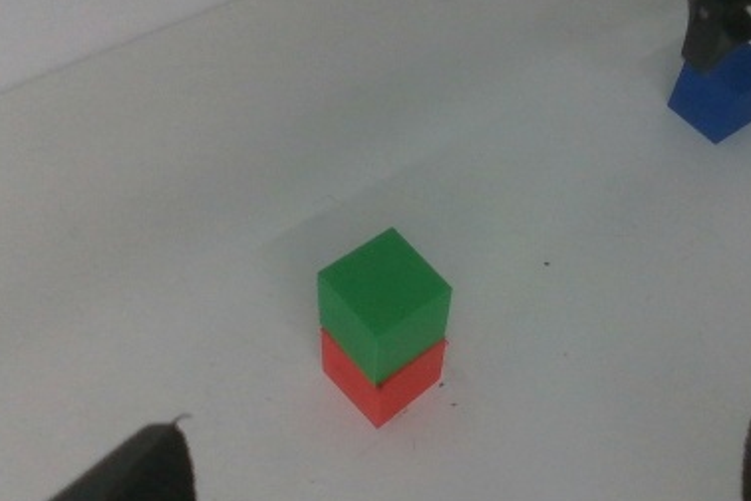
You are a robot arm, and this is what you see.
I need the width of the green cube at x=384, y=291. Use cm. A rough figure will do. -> ~7 cm.
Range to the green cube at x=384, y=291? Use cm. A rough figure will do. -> ~45 cm.
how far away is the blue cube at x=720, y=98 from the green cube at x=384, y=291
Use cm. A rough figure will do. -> ~33 cm.
